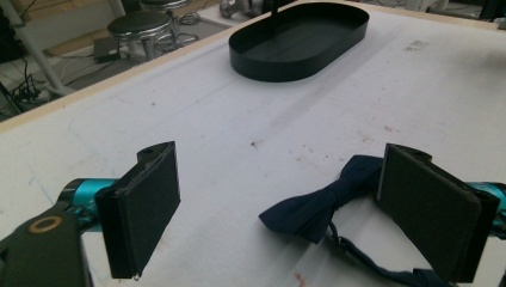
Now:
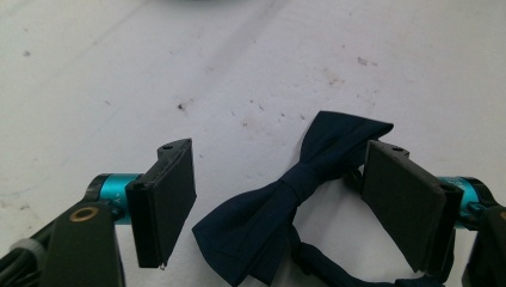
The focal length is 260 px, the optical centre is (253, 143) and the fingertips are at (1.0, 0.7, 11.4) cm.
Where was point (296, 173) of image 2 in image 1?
[337, 183]
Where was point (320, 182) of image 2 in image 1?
[353, 194]
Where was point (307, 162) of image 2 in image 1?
[344, 177]
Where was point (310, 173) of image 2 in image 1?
[346, 184]
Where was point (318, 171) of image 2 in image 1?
[351, 183]
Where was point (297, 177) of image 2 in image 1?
[338, 185]
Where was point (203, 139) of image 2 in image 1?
[268, 165]
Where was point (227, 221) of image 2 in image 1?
[285, 209]
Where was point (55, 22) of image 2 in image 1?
[173, 88]
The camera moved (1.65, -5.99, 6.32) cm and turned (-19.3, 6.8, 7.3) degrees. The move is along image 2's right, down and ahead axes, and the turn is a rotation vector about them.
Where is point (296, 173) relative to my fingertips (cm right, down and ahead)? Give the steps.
In image 1: (337, 183)
Lens distortion: small
Without the rotation = (337, 183) rotated by (19.3, -6.8, -7.3) degrees = (303, 86)
Disparity in y = 86 − 173 = -87 px
Pixels from centre = 86 − 143 = -57 px
Depth = (focal length × move down − pixels from centre × move ahead) / disparity = (260 × (-5.99) − (-57) × 6.32) / (-87) = (-1557.4 − (-360.24)) / (-87) = -1197.16 / (-87) = 13.8 cm
Right of the camera = (x − centre x) × depth / focal length = (296 − 253) × 13.8 / 260 = 2.3 cm
Down from the camera = (y − centre y) × depth / focal length = (173 − 143) × 13.8 / 260 = 1.6 cm
Offset = (right, down, depth) − fingertips = (2.3, 1.6, 13.8) − (1.0, 0.7, 11.4) = (1.3, 0.9, 2.4) cm
Between the fingers? no
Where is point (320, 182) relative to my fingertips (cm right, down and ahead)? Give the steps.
In image 1: (353, 194)
Lens distortion: small
Without the rotation = (353, 194) rotated by (19.3, -6.8, -7.3) degrees = (319, 95)
Disparity in y = 95 − 182 = -87 px
Pixels from centre = 95 − 143 = -48 px
Depth = (focal length × move down − pixels from centre × move ahead) / disparity = (260 × (-5.99) − (-48) × 6.32) / (-87) = (-1557.4 − (-303.36)) / (-87) = -1254.04 / (-87) = 14.4 cm
Right of the camera = (x − centre x) × depth / focal length = (320 − 253) × 14.4 / 260 = 3.7 cm
Down from the camera = (y − centre y) × depth / focal length = (182 − 143) × 14.4 / 260 = 2.2 cm
Offset = (right, down, depth) − fingertips = (3.7, 2.2, 14.4) − (1.0, 0.7, 11.4) = (2.7, 1.5, 3.0) cm
Between the fingers? no
